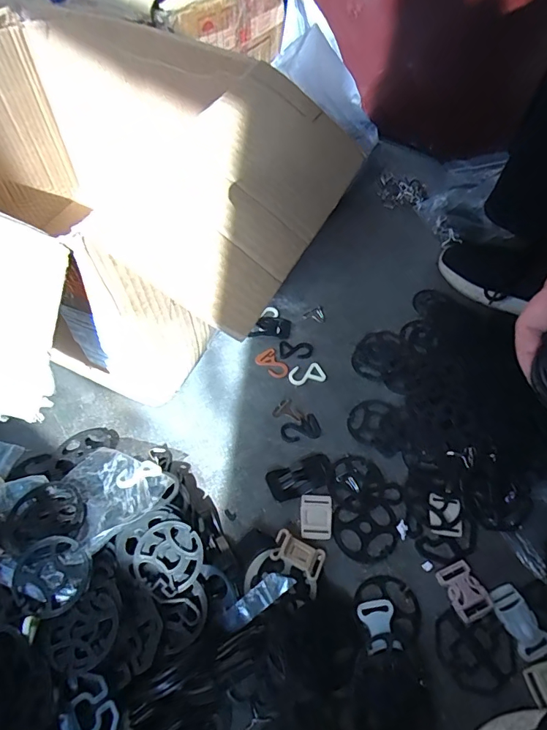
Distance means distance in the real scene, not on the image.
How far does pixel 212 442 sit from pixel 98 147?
1.603ft

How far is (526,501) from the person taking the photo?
0.447 metres

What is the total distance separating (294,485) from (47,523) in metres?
0.232

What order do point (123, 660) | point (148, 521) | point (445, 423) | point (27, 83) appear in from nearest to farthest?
point (123, 660) → point (148, 521) → point (445, 423) → point (27, 83)

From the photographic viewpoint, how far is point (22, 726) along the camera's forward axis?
1.028 ft

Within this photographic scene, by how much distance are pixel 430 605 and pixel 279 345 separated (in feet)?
1.062

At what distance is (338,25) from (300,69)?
25.8 cm

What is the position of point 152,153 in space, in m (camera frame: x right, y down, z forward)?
(-0.179, -0.314, 0.649)

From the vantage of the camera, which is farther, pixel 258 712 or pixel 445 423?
pixel 445 423

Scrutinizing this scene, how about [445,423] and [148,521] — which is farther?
[445,423]

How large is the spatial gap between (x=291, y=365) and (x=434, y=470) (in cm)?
20.3

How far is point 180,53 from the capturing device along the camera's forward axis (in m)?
0.476

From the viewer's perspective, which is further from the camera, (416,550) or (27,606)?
(416,550)

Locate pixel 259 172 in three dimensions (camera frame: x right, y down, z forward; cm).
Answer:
(-1.2, -16.4, 37.3)

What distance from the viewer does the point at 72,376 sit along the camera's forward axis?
21.22 inches

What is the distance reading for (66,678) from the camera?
12.92 inches

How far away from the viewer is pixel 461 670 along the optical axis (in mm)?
372

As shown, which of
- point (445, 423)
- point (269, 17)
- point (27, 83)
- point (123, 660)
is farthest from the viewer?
point (269, 17)

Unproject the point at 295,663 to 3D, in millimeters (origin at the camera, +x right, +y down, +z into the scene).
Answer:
(18, 243, 357)

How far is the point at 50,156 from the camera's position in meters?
0.663

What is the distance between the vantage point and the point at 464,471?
1.483 feet

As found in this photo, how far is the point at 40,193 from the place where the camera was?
682mm

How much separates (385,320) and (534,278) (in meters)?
0.191
